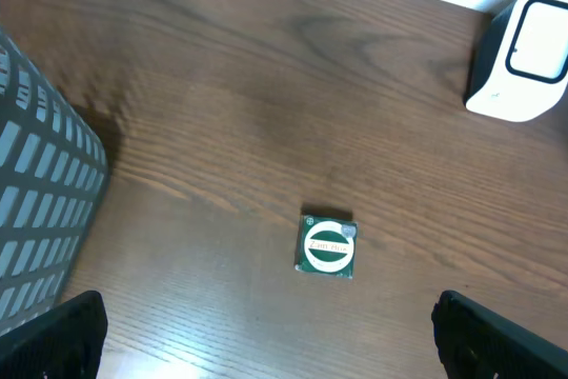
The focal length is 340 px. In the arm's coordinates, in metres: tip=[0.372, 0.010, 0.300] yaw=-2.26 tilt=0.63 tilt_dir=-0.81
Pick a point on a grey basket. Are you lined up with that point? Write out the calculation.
Grey basket: at (17, 163)
Where the gripper would land if lowered straight down: (241, 263)
Offset right in the picture ≈ -0.142 m
Offset up in the picture ≈ 0.067 m
Picture right, in the arm's axes = (cos(yaw), sin(yaw)) = (cos(-2.26), sin(-2.26)) = (-0.636, -0.772)
Picture up, in the arm's axes = (-sin(yaw), cos(yaw)) = (0.772, -0.636)
Move = offset right · picture right + offset up · picture up = -0.142 · (-0.636, -0.772) + 0.067 · (0.772, -0.636) = (0.142, 0.067) m
Target = tip + move = (0.372, 0.010) + (0.142, 0.067) = (0.514, 0.077) m
Length of the move = √(0.142² + 0.067²) = 0.157 m
Lined up (within 0.02 m)? 0.157 ≥ 0.02, so no
